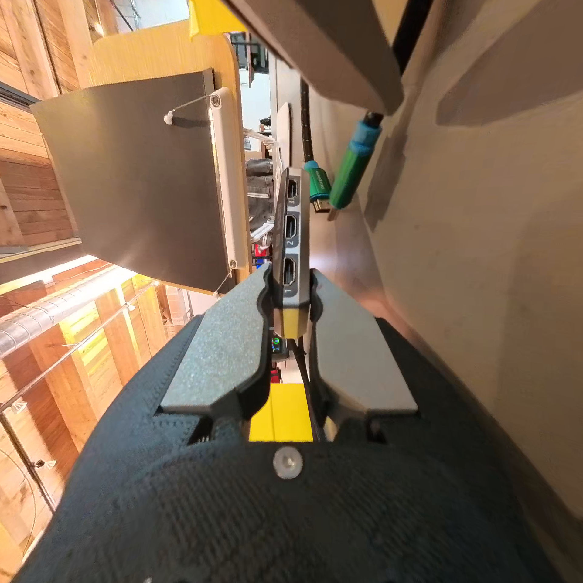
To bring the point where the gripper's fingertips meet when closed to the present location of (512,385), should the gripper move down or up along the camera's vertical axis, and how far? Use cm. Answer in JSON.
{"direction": "down", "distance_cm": 3.7}

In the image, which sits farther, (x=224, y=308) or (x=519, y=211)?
(x=224, y=308)

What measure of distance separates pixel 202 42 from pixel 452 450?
1.290ft

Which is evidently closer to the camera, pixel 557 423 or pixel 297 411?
pixel 557 423

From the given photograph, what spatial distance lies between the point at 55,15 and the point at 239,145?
6019 millimetres

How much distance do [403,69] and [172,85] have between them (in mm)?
331

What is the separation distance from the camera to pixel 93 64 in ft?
1.069

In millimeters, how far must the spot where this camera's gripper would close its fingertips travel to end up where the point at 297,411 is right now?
233

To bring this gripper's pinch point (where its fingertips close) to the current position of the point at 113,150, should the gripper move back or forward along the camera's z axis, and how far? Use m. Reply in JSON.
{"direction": "forward", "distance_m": 0.231}

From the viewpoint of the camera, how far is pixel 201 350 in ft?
0.263

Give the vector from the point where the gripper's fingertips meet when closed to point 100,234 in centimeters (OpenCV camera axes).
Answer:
(-39.8, -10.4, 35.7)

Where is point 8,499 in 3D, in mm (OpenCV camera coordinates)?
(-2428, 1786, 2095)

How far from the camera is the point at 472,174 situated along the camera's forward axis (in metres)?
0.065

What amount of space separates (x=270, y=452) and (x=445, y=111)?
0.334 feet

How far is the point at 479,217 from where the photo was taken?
64mm

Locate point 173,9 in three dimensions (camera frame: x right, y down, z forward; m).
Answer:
(-2.323, -5.560, 4.829)

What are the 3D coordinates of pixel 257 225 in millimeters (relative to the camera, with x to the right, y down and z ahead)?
(-263, -502, 1866)

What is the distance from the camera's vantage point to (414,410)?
63mm

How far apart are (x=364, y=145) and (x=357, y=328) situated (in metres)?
0.070

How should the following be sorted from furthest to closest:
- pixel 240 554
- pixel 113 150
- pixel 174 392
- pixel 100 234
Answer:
pixel 100 234 > pixel 113 150 > pixel 174 392 > pixel 240 554

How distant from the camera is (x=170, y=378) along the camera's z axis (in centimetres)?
7.1

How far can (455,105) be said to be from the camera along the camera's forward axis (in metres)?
0.068

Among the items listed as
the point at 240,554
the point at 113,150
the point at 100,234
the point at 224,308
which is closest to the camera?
the point at 240,554

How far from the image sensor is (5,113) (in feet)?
8.906

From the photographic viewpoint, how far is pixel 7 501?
6.874 feet

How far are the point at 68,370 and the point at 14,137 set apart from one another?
9.063 ft

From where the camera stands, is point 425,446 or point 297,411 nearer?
point 425,446
